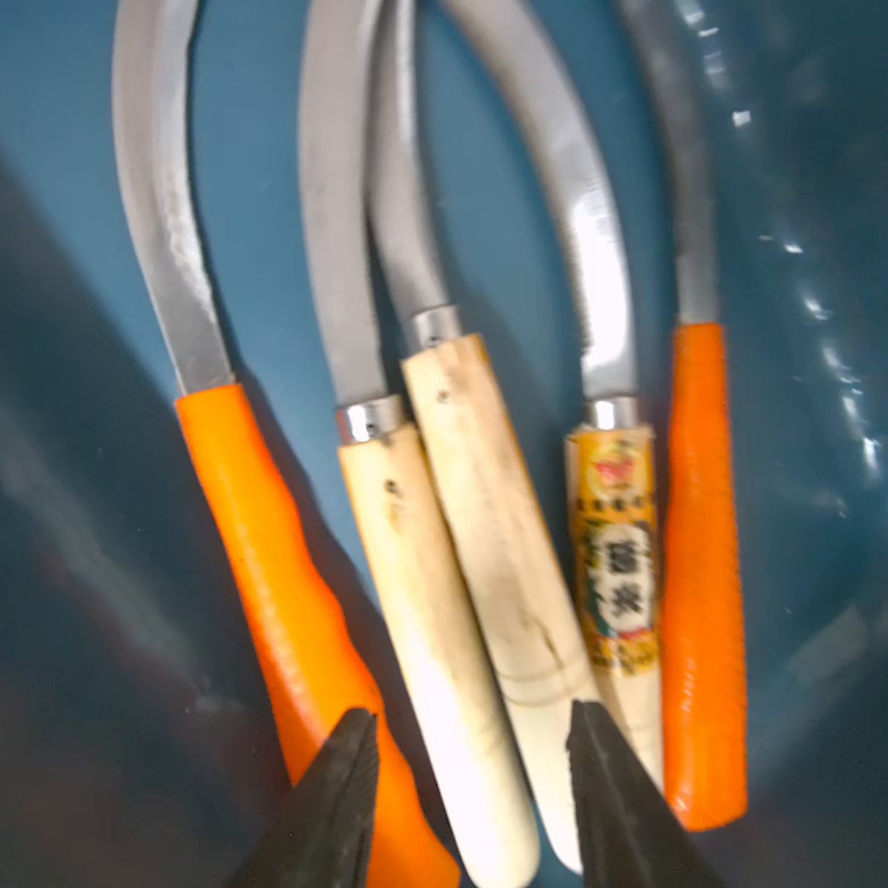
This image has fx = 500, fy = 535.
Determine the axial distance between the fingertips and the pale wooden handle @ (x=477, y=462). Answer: Roughly 4.3 cm.
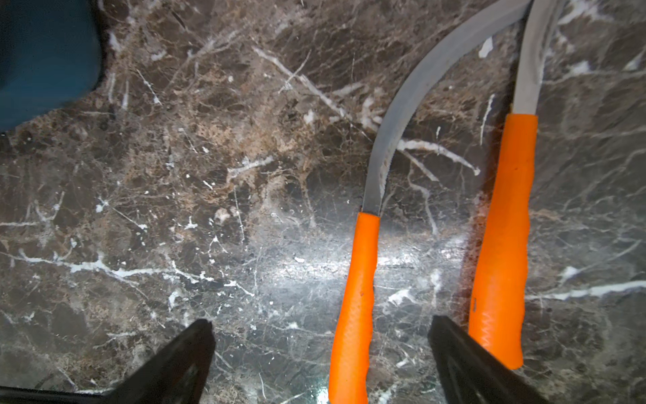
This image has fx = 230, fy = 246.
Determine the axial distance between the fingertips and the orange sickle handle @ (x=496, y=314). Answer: Roughly 3.3 cm.
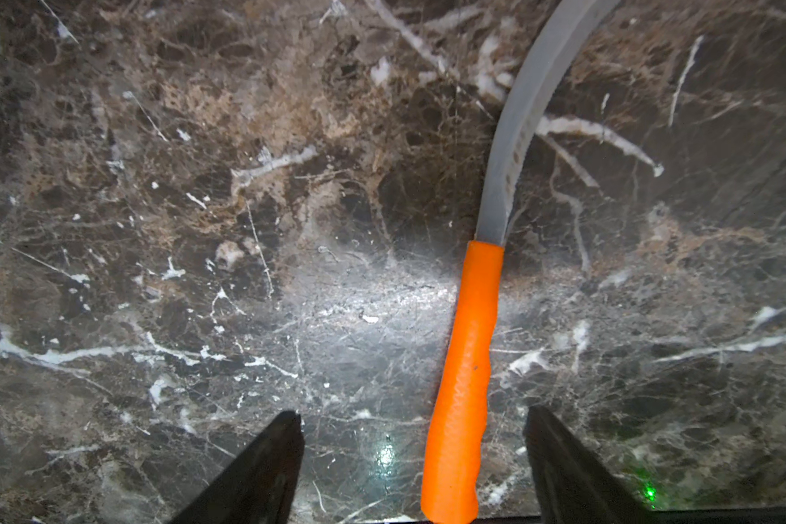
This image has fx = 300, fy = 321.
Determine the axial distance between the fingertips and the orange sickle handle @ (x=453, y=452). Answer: Roughly 3.1 cm.
